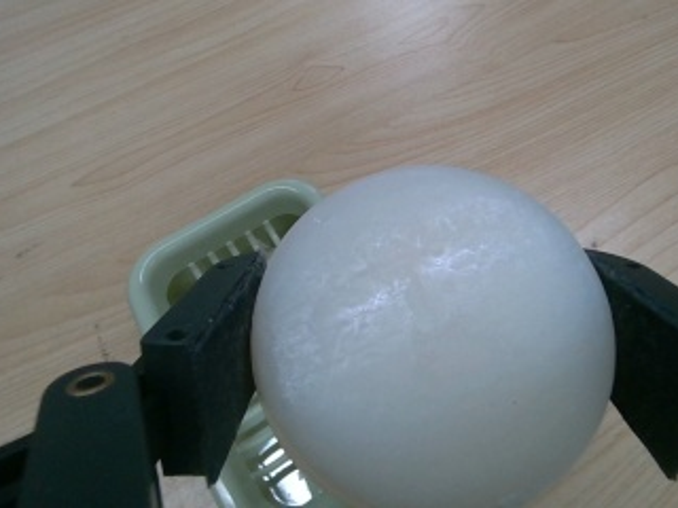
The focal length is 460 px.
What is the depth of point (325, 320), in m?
0.073
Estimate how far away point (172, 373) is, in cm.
6.6
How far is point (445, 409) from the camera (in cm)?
6.7
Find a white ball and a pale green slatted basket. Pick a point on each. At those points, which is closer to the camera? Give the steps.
White ball: pixel (435, 339), depth ≈ 6.9 cm
Pale green slatted basket: pixel (261, 481), depth ≈ 15.1 cm
Comparison: 6.9 < 15.1
Answer: white ball
